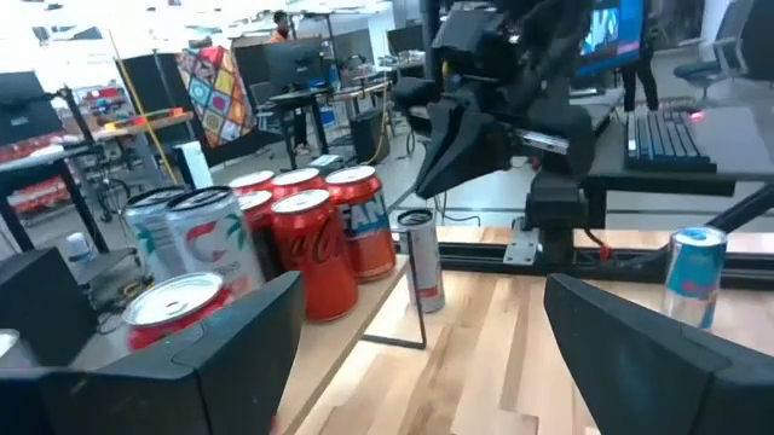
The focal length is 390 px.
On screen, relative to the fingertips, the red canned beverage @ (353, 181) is higher.
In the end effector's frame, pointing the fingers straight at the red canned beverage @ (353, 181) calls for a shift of 5.0 cm to the left and 4.7 cm down.
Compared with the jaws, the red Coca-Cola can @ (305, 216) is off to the left.
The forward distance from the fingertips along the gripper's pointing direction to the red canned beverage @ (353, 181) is 30.7 cm.
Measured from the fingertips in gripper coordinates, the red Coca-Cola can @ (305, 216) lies 8.8 cm to the left, 6.1 cm down and 23.6 cm forward.
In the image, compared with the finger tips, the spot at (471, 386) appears lower.
